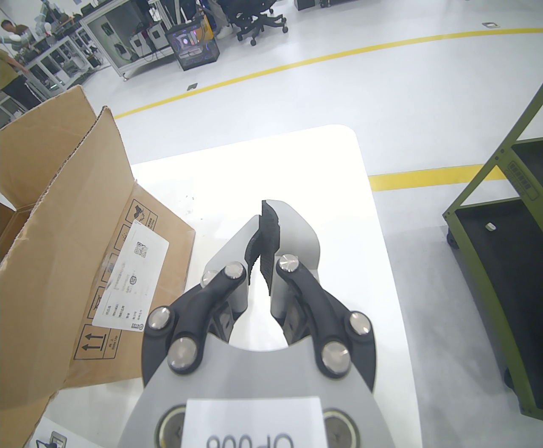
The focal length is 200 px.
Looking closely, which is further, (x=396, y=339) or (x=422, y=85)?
(x=422, y=85)

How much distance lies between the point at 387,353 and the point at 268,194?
1.001 ft

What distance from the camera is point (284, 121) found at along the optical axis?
1460 millimetres

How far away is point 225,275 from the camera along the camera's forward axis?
84 millimetres

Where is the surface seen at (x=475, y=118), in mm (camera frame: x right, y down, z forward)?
(1223, -570, 1054)

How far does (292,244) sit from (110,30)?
4.092 metres

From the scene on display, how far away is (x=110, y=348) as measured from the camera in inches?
7.91

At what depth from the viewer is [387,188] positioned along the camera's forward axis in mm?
991

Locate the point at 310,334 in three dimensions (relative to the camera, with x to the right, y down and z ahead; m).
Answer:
(0.015, 0.038, 0.065)

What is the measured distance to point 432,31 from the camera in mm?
1594

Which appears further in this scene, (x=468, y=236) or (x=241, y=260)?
(x=468, y=236)

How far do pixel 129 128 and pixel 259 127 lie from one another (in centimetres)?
154.6

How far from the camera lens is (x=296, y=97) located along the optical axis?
5.153ft

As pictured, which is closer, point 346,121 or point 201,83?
point 346,121

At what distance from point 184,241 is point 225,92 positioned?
1.990 m

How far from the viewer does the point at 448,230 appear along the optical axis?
785 mm

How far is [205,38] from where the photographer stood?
88.01 inches

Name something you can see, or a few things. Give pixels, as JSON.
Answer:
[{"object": "box", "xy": [64, 212]}]
